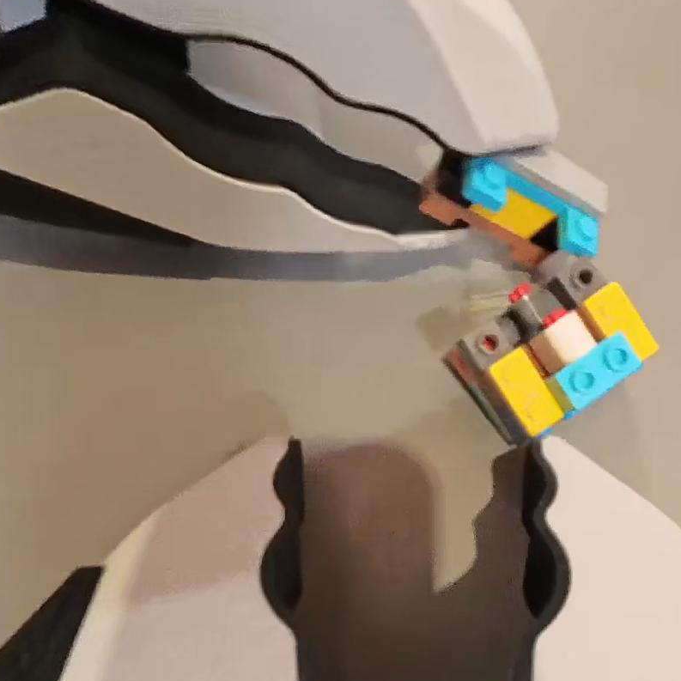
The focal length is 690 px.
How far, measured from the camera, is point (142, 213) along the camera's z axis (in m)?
0.150

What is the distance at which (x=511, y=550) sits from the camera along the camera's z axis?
5.49 inches

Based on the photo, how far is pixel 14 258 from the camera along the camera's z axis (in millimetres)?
187

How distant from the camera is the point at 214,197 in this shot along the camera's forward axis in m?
0.144

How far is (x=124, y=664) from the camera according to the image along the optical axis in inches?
2.95

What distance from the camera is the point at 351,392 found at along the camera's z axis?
0.160 meters

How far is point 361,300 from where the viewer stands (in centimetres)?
17.0
